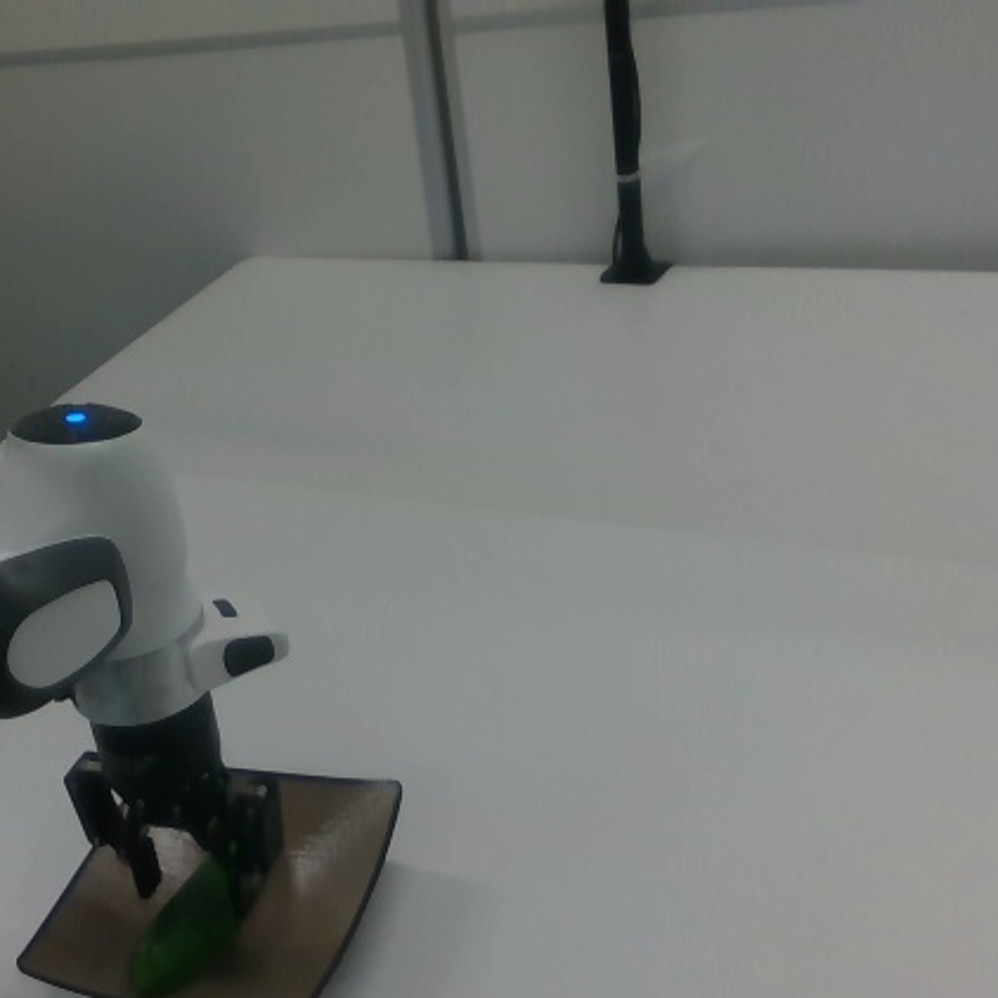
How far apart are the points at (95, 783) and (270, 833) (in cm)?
12.1
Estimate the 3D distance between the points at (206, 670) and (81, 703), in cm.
7.4
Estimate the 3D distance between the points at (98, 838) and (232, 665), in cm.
17.9
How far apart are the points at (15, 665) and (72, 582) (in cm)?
5.0
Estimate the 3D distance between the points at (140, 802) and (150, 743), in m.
0.069
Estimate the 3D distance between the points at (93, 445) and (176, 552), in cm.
8.6
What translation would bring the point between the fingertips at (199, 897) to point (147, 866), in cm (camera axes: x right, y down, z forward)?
-3.4, -2.0, -0.1
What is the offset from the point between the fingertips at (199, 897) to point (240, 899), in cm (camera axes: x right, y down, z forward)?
2.9, -0.6, -3.1
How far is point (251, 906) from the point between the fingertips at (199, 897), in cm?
4.4
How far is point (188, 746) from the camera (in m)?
0.847
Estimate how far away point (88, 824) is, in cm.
93.0
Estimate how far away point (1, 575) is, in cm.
70.8
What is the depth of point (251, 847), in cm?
88.3
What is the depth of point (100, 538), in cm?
75.0
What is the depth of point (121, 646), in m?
0.793
